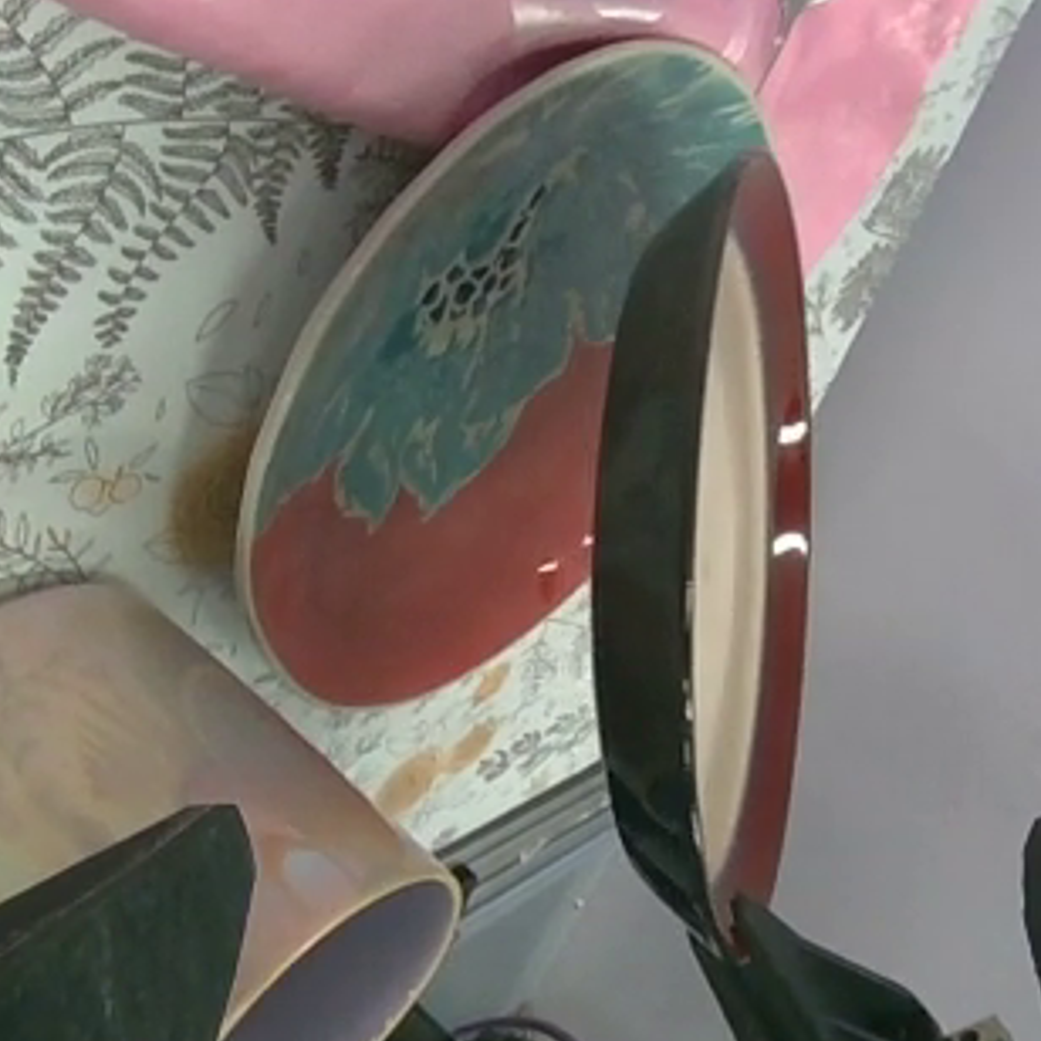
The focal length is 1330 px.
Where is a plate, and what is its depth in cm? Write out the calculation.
Pixel: (417, 505)
Opposite edges: (338, 705), (608, 48)
Span in the image = sqrt((608 - 338)^2 + (705 - 48)^2) = 710 px
Physical span: about 19.7 cm
Distance = focal length * physical span / span in the image = 1330 * 19.7 / 710 = 36.9 cm
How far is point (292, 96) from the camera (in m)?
0.26
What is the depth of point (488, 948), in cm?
77.8
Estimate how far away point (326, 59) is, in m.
0.26
